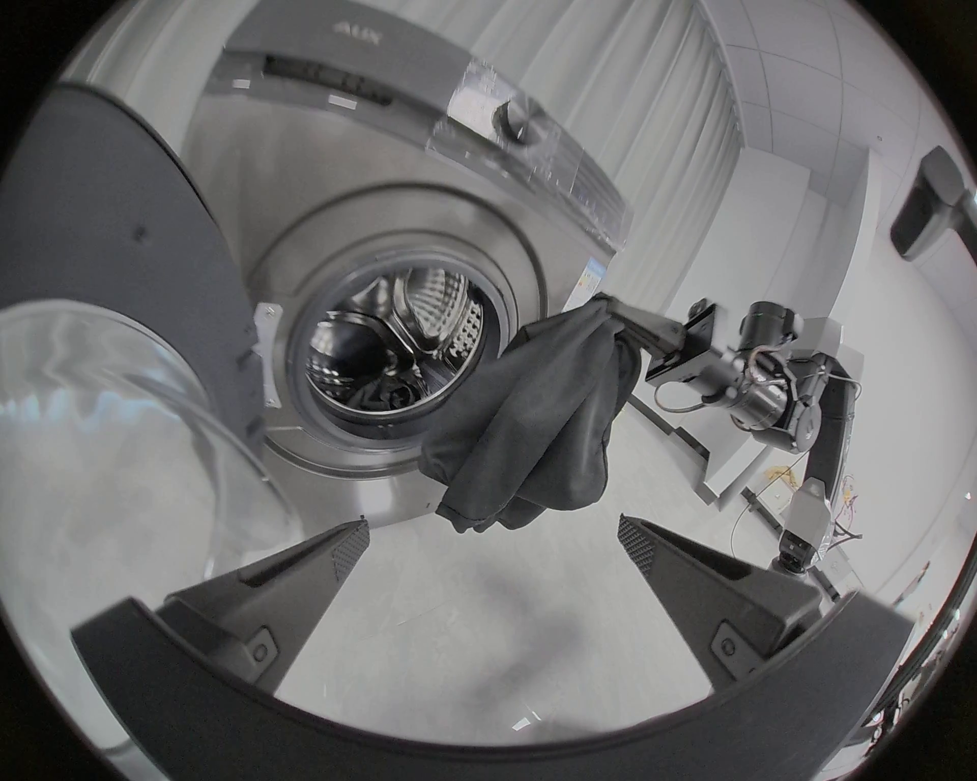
Q1. For a two-finger grasp, how wide is the dark garment at 517,446? No need to be exact.
A1. 17 centimeters

